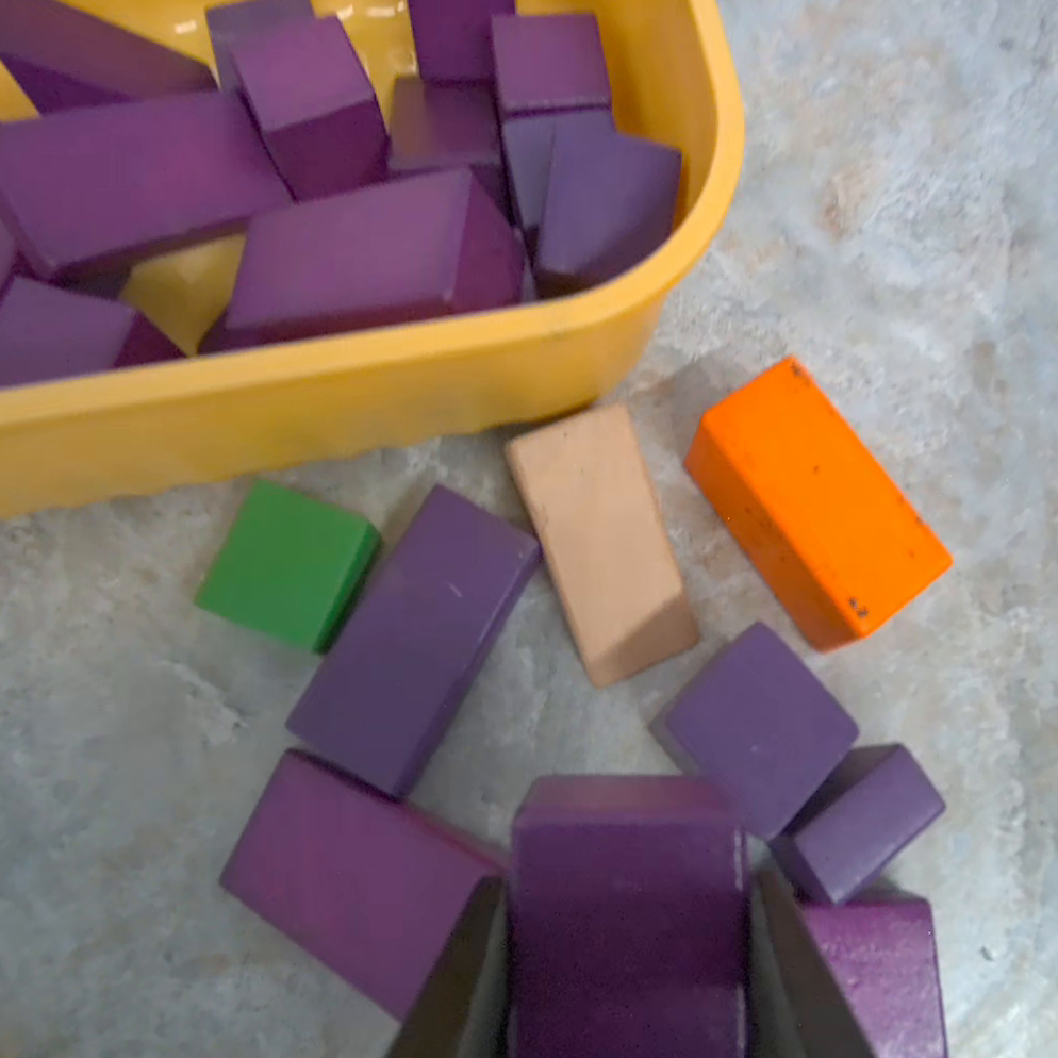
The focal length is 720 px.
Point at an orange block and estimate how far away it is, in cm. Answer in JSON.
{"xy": [820, 499], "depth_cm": 16.2}
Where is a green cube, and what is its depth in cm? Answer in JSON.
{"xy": [287, 568], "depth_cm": 16.2}
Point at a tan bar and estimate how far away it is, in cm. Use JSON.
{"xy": [601, 536], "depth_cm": 17.0}
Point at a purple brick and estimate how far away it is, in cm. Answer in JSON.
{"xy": [628, 952], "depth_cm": 8.6}
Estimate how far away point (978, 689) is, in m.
0.181
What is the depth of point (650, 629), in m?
0.173
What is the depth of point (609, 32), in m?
0.197
